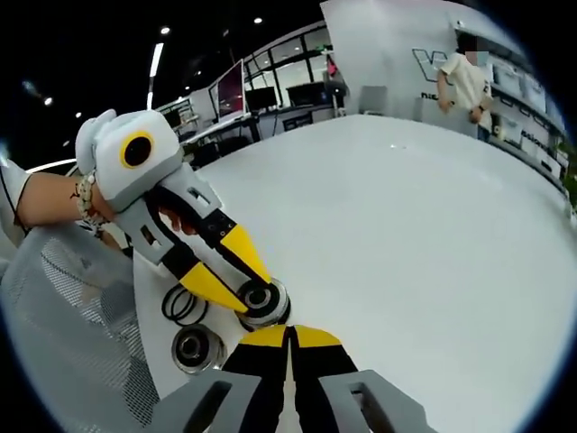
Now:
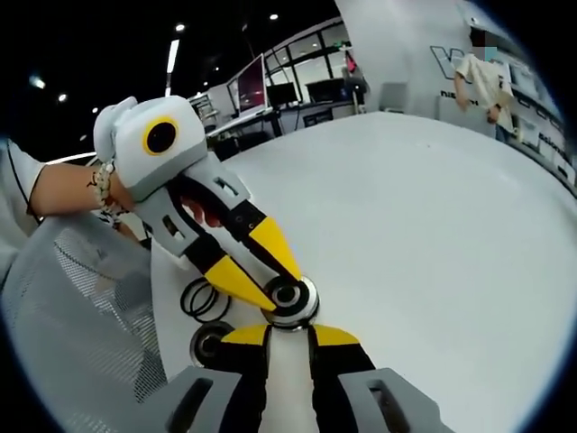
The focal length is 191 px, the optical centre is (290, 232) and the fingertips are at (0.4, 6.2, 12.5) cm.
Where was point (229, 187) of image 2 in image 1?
[202, 196]
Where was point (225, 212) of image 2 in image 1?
[198, 221]
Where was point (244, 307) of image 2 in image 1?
[220, 310]
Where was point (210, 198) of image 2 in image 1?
[184, 208]
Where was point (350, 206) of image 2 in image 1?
[322, 210]
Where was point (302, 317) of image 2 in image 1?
[273, 317]
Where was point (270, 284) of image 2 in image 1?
[242, 288]
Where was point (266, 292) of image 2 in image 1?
[238, 296]
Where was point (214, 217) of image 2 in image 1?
[189, 226]
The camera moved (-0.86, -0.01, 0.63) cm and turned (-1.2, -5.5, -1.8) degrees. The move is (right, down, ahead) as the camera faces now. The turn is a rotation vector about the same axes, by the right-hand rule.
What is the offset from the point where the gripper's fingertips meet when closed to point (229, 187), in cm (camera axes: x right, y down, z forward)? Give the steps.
In image 1: (202, 196)
Lens distortion: small
With the camera's turn undone = (202, 196) rotated by (1.2, 5.5, 1.8) degrees = (224, 191)
Disparity in x = 224 - 229 = -5 px, too small to triangulate
Estimated depth ≈ 14.3 cm
Right of the camera ≈ -4.8 cm
Down from the camera ≈ -3.6 cm
From the fingertips = (right, down, depth) - fingertips = (-4.8, -3.6, 14.3) - (0.4, 6.2, 12.5) = (-5.2, -9.8, 1.8) cm
Between the fingers? no
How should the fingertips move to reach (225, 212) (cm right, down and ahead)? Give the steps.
In image 1: (198, 221)
Lens distortion: small
With the camera's turn undone = (198, 221) rotated by (1.2, 5.5, 1.8) degrees = (220, 215)
Disparity in x = 220 - 225 = -5 px, too small to triangulate
Estimated depth ≈ 13.5 cm
Right of the camera = (x - centre x) · depth / focal length = (225 - 290) · 13.5 / 191 = -4.6 cm
Down from the camera = (y - centre y) · depth / focal length = (212 - 232) · 13.5 / 191 = -1.4 cm
From the fingertips = (right, down, depth) - fingertips = (-4.6, -1.4, 13.5) - (0.4, 6.2, 12.5) = (-5.0, -7.6, 1.0) cm
Between the fingers? no
